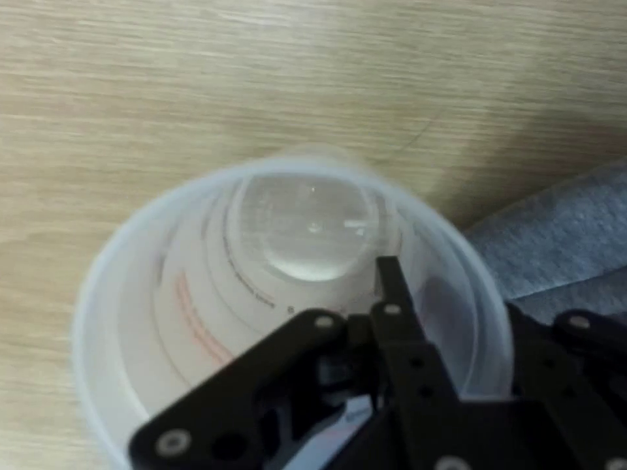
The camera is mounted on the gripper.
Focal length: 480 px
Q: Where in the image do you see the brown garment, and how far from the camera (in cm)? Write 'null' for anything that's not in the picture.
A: null
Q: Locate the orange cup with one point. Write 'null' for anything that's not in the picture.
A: null
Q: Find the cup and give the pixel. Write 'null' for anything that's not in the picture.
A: (273, 275)
